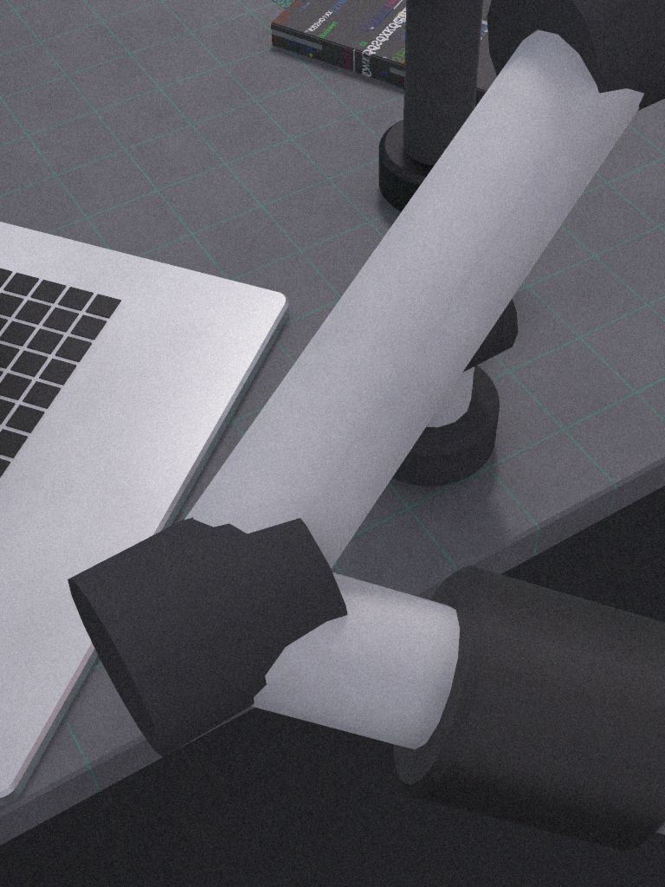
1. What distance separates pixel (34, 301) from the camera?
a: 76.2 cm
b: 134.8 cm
a
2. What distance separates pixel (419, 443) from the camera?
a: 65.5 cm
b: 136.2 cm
a
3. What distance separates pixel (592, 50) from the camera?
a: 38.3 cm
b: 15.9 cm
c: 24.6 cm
a
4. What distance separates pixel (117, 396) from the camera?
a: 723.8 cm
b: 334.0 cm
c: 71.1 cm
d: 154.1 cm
c
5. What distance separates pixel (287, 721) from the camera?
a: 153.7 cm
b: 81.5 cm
a
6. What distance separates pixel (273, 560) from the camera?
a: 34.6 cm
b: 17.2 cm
a
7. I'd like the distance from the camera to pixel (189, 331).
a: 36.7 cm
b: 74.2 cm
b
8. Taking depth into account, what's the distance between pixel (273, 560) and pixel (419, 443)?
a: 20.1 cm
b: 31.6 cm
b
